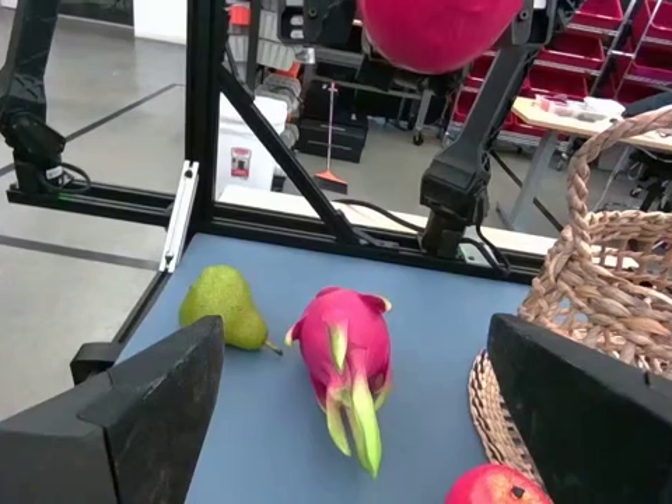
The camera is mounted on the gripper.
Question: Does the point at 660,191 appear closer to the camera than the point at 388,455 in this picture?
Answer: no

Question: If I'm looking through this camera, how far away is the point at 671,157? Roughly is fine.
Answer: 2814 mm

Question: How much depth separates the point at 128,438 from the pink dragon fruit at 340,356? Roughly is fine.
Answer: 303 mm

Question: Compare the point at 230,164 with the point at 297,370: which one is closer to the camera?
Answer: the point at 297,370

